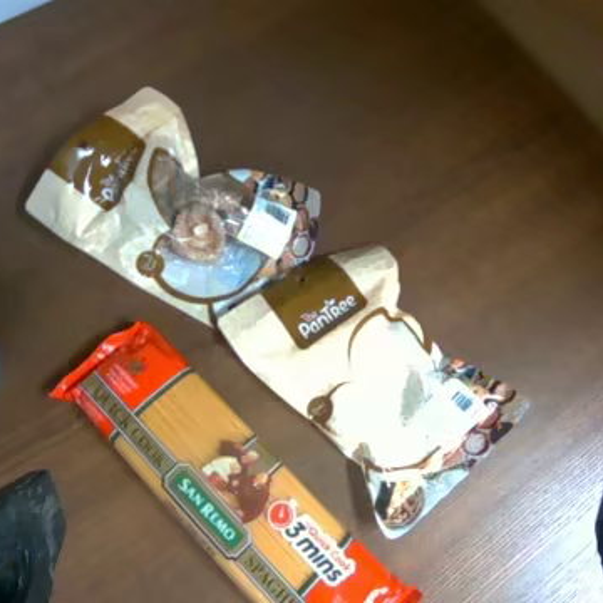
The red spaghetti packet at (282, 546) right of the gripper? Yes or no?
No.

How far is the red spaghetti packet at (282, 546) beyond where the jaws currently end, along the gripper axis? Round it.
21 cm or so.

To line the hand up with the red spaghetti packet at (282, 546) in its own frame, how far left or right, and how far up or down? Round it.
Move 4 cm to the left and 26 cm down.

